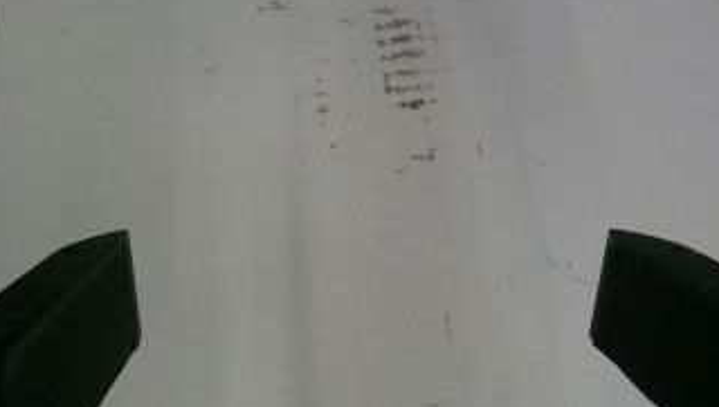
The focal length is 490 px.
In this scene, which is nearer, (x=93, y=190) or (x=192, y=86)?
(x=93, y=190)

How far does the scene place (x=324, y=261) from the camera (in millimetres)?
259

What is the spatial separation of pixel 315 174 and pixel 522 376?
154 mm

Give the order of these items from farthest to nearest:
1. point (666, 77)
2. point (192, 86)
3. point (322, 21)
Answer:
point (666, 77)
point (322, 21)
point (192, 86)

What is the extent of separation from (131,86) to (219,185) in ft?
0.253

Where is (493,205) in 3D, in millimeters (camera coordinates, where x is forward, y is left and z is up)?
(288, -76, -2)

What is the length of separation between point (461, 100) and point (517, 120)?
0.121 feet

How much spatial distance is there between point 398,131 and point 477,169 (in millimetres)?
51

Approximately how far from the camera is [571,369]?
0.877 ft

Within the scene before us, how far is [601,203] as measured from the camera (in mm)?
302

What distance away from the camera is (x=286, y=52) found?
29.2 centimetres

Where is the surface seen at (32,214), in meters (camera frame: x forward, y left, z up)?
(0.236, 0.167, -0.006)

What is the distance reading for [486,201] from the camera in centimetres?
28.8

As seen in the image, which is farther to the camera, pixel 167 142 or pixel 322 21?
pixel 322 21

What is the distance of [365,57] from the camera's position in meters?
0.301

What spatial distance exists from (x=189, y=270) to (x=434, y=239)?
133 millimetres

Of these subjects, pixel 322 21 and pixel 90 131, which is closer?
pixel 90 131

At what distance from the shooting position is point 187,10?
0.944 ft

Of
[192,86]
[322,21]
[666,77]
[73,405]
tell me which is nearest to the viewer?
[73,405]

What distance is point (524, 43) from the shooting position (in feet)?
1.073

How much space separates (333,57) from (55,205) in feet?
0.579

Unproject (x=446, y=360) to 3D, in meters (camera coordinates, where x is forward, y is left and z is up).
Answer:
(0.256, -0.045, -0.082)

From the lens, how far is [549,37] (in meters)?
0.333
